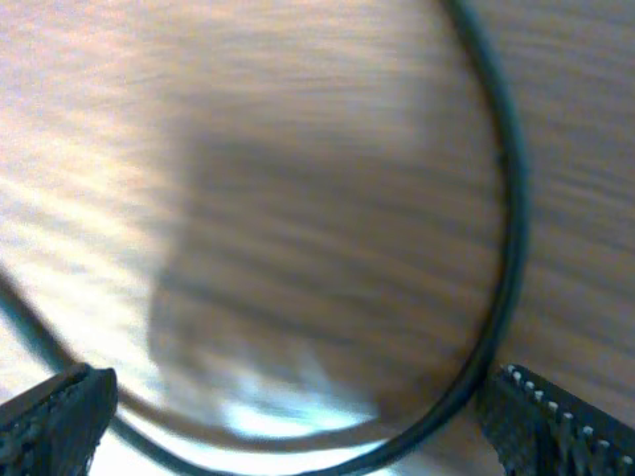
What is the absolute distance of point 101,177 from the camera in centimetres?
12.1

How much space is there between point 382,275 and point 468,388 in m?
0.034

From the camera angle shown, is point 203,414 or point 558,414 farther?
point 203,414

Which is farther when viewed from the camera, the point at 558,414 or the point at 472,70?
the point at 472,70

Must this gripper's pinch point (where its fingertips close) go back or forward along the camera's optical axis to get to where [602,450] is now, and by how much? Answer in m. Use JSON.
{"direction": "back", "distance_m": 0.027}

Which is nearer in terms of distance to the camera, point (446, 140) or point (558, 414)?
point (558, 414)

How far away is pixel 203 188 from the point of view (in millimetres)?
116

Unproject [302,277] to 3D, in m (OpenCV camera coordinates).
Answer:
(-0.004, 0.010, 0.112)

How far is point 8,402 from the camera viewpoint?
7.1 cm

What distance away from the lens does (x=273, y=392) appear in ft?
0.373

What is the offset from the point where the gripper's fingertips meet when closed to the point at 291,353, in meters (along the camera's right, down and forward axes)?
(-0.002, -0.003, 0.018)

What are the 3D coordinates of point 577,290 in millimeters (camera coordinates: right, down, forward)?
(60, 12, 100)

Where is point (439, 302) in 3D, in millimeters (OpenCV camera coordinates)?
(30, 16, 106)

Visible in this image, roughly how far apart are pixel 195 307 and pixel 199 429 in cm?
3.4

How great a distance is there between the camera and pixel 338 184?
10.9 centimetres

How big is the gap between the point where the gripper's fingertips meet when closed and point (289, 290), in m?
0.027

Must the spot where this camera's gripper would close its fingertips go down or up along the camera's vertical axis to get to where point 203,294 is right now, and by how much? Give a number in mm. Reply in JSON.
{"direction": "up", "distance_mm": 18}

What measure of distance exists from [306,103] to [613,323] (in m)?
0.089

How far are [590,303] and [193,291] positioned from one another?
0.098 metres

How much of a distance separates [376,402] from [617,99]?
90 mm

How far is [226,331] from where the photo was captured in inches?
4.55

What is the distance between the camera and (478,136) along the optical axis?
0.339 feet

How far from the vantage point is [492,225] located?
103mm

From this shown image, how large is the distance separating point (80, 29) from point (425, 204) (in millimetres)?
110

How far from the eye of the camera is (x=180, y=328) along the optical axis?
0.387ft
